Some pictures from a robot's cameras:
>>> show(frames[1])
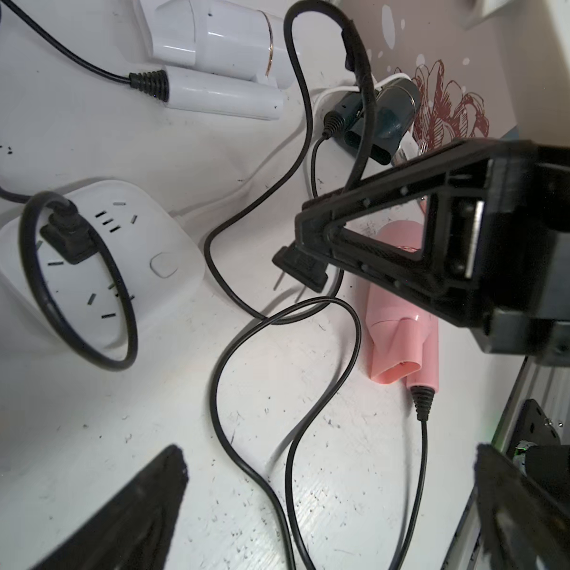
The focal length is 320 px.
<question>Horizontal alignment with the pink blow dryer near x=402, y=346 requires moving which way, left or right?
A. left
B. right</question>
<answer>B</answer>
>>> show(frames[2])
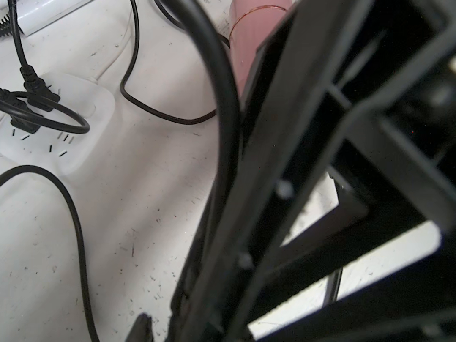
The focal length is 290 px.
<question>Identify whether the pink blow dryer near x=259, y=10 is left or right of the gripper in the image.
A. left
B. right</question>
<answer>B</answer>
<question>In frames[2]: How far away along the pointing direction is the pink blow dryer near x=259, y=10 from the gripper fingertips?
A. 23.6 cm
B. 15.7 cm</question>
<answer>A</answer>
